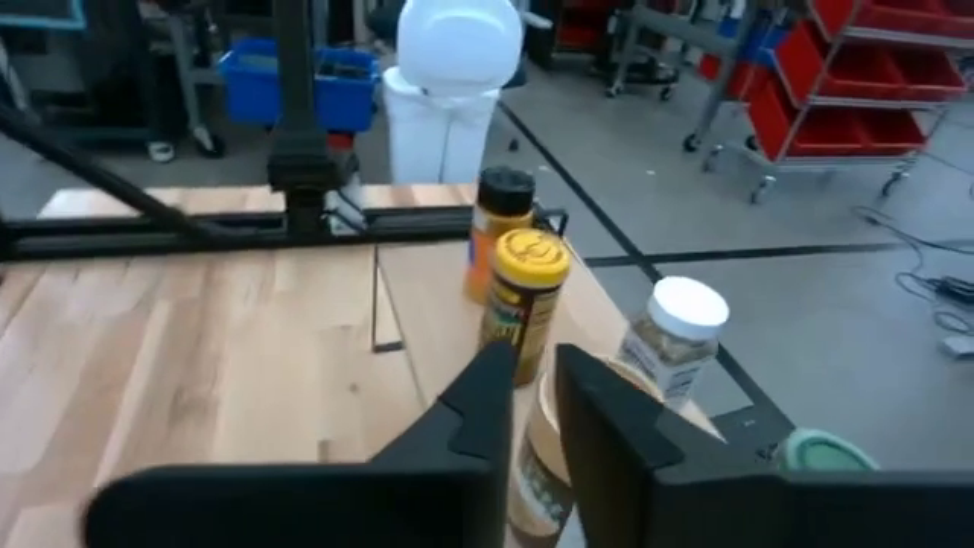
Operator: Switching this landscape shot to portrait by rotating it 90 degrees to the right, is the yellow-lidded jar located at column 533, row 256 above or below the green lid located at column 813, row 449?
Robot: above
Operator: If y counts upward from the bottom of the image, does max(y of the yellow-lidded jar, y of the green lid) equal the y of the yellow-lidded jar?
Robot: yes
Operator: Which way should I push the green lid to get it farther from the yellow-lidded jar: left or right, from the camera's view?
Robot: right
